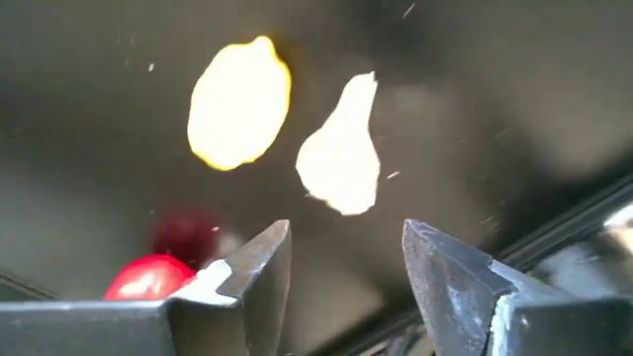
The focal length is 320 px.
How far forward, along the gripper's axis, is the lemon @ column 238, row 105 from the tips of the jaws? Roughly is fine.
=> The lemon @ column 238, row 105: 0.06 m.
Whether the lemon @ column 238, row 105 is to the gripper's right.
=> No
